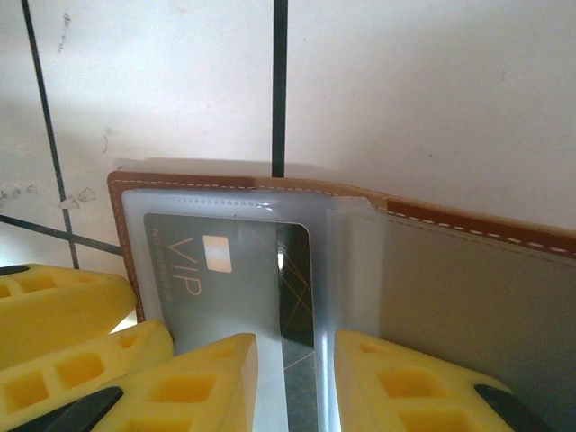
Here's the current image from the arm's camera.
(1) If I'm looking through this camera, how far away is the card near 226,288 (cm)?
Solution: 11.0 centimetres.
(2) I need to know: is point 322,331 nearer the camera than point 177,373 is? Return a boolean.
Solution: False
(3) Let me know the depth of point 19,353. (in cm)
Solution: 11.5 centimetres.
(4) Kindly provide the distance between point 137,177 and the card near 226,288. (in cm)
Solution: 4.8 centimetres.
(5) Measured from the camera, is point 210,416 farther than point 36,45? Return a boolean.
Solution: False
